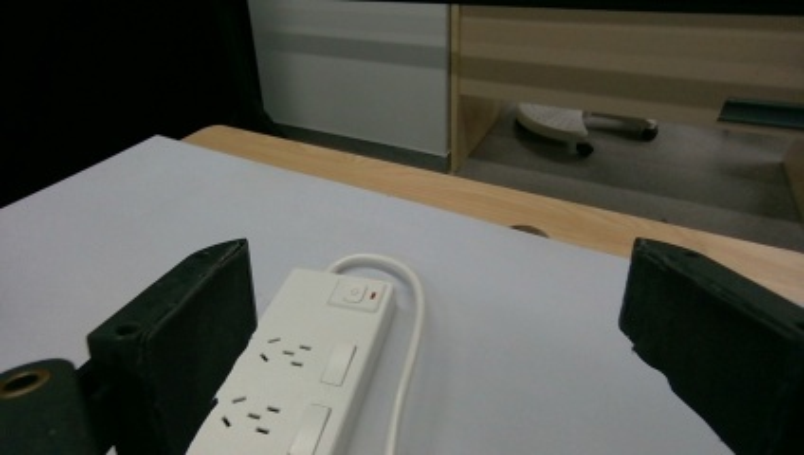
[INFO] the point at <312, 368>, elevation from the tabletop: 23 millimetres
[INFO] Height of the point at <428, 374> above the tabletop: 0 millimetres
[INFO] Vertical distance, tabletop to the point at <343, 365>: 23 millimetres
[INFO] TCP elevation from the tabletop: 172 millimetres
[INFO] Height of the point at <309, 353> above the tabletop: 23 millimetres
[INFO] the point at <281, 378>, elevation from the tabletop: 23 millimetres
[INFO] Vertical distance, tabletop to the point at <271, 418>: 22 millimetres
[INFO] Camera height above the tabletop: 245 millimetres
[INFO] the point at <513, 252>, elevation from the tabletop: 0 millimetres
